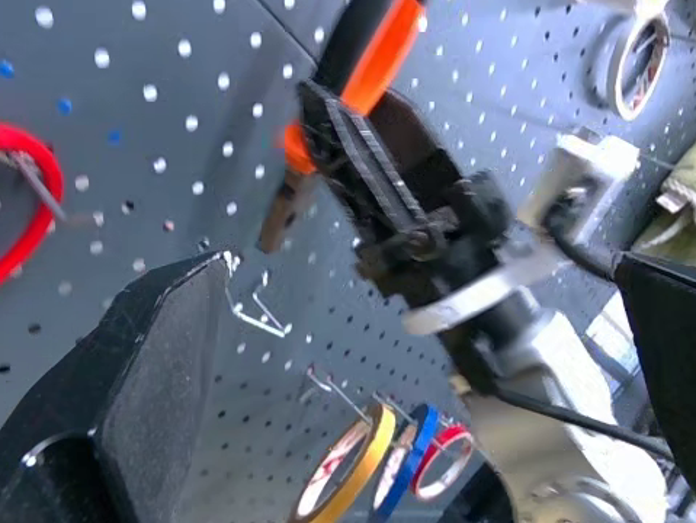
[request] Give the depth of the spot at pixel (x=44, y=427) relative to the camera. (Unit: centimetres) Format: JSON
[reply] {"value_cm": 6.3}
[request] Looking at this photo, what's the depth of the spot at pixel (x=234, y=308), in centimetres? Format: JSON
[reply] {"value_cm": 33.2}
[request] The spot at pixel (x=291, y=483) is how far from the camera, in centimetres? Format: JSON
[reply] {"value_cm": 48.0}
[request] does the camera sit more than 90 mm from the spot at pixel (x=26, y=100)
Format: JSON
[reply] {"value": true}
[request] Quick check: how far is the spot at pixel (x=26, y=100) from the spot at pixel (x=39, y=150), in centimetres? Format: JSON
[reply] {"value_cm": 2.0}
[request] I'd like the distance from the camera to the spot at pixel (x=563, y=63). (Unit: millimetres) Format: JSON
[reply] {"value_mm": 408}
